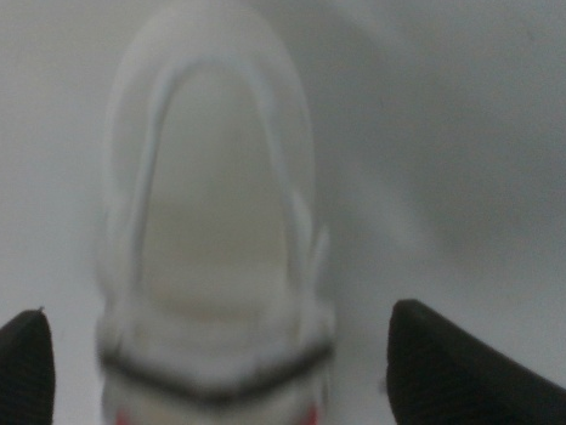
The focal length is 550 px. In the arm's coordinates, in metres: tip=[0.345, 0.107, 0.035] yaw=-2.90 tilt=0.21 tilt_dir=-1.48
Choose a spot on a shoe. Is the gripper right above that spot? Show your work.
Shoe: pixel (208, 219)
Spot straight below the gripper: (216, 291)
Offset right in the image ≈ -0.001 m
Offset up in the image ≈ 0.020 m
Image right, in the arm's axes = (cos(yaw), sin(yaw)) = (cos(-2.90), sin(-2.90)) = (-0.971, -0.239)
Image up, in the arm's axes = (-sin(yaw), cos(yaw)) = (0.239, -0.971)
Move = offset right × image right + offset up × image up = -0.001 × (-0.971, -0.239) + 0.020 × (0.239, -0.971) = (0.006, -0.019) m
Target = tip + move = (0.345, 0.107) + (0.006, -0.019) = (0.351, 0.088) m
Length of the move = √(0.006² + (-0.019)²) = 0.01992 m
Lined up (within 0.02 m)? 0.01992 < 0.02, so yes
